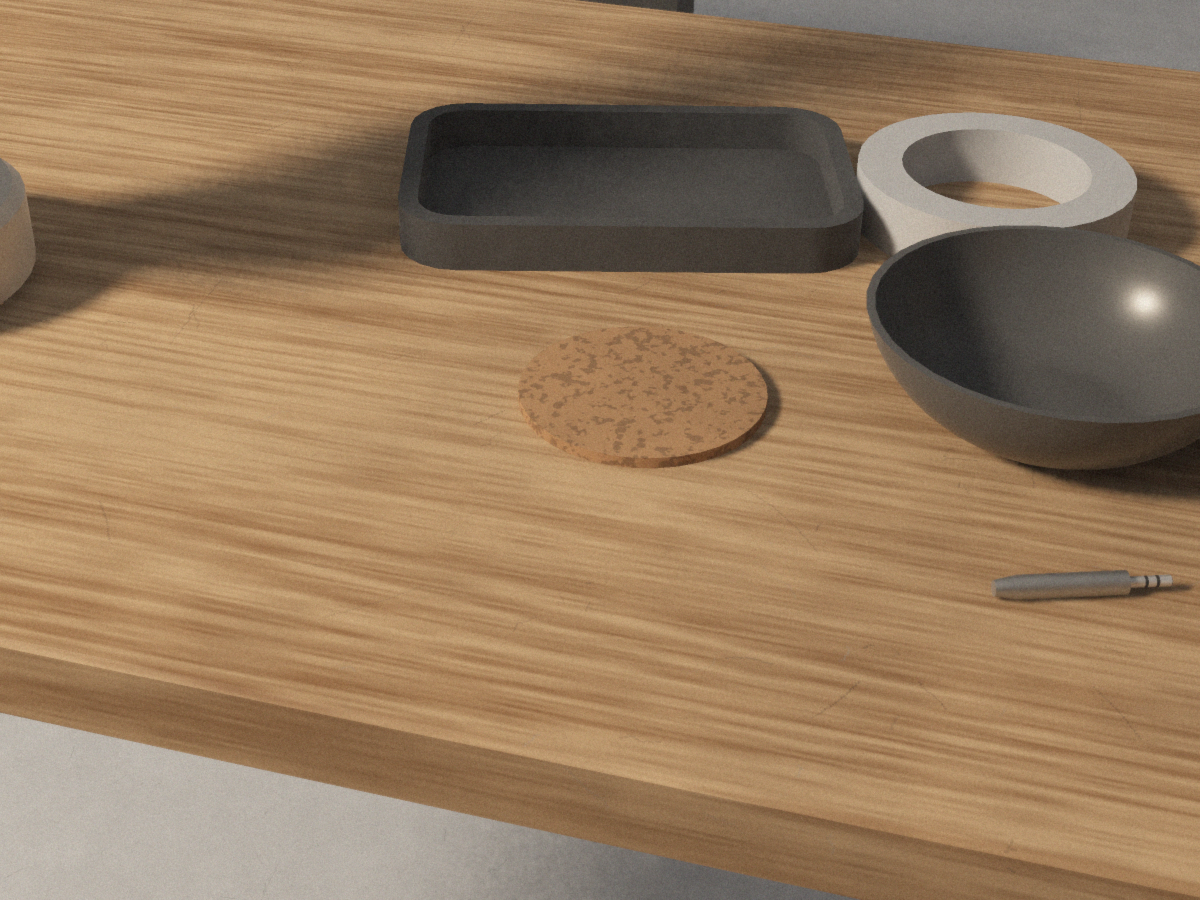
how far apart the coaster near 642,397 and the bowl near 1045,342
15.0 cm.
Seen from the camera, which is farther off, the coaster near 642,397 or the plug near 1073,584?
The coaster.
Give an estimate of the distance between the surface at 982,413 and the plug near 1073,584.
6.0 cm.
